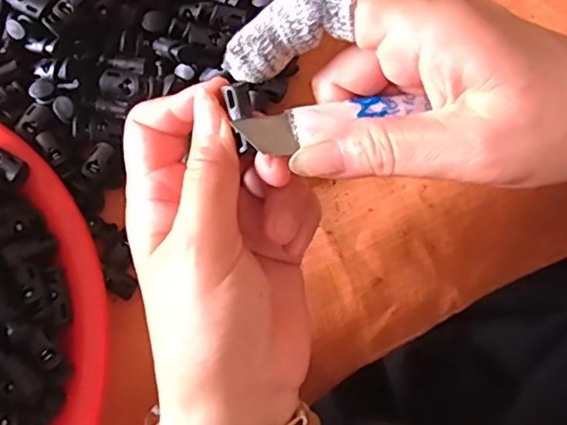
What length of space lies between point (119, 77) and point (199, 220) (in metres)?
0.122

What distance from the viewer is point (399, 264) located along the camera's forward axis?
11.81 inches

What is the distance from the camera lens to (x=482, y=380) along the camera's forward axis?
0.373m

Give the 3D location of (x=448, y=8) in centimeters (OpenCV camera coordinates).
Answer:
(5.2, -6.4, 17.8)

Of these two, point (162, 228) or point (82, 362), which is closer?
point (162, 228)

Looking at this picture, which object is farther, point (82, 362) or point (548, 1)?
point (548, 1)

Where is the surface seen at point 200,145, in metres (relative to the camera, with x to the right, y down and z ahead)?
(-0.031, -0.025, 0.204)

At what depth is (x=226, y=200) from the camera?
0.198 meters

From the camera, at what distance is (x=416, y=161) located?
18.4 cm

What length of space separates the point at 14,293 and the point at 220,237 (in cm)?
11.2

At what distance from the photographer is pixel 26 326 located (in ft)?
0.759

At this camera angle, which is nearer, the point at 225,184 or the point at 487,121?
the point at 487,121

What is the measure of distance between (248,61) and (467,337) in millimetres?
282

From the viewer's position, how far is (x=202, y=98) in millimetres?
204

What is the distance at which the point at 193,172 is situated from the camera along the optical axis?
0.201m

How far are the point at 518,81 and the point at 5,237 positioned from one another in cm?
21.8

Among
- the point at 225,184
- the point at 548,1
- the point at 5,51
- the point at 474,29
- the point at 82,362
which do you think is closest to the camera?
the point at 474,29

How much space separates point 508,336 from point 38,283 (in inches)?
11.57

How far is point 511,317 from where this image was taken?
1.278 ft

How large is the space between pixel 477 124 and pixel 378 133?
0.098 ft

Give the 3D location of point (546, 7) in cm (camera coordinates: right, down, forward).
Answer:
(15.8, -12.4, 34.5)

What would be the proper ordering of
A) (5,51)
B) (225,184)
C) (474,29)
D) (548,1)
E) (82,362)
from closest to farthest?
1. (474,29)
2. (225,184)
3. (82,362)
4. (5,51)
5. (548,1)

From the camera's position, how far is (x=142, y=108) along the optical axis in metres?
0.217
